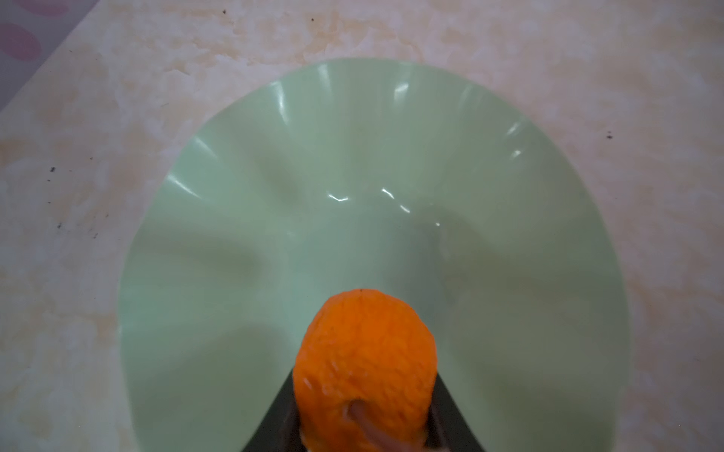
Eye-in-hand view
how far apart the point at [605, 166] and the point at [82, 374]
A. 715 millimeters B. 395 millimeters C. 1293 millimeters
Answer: B
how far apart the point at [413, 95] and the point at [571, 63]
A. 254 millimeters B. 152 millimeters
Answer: B
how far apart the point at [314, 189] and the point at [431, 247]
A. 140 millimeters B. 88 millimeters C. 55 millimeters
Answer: B
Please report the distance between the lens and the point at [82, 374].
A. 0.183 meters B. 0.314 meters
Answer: A
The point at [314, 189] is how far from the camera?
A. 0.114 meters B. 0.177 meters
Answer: B
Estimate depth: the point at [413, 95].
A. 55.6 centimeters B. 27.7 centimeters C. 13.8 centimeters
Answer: C
